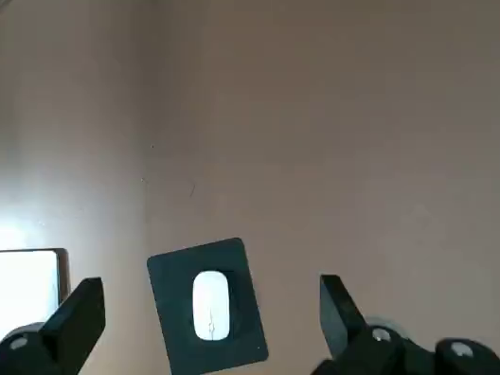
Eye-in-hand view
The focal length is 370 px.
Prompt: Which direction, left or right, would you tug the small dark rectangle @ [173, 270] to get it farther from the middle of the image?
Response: left

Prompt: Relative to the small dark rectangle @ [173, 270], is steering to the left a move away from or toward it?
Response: toward

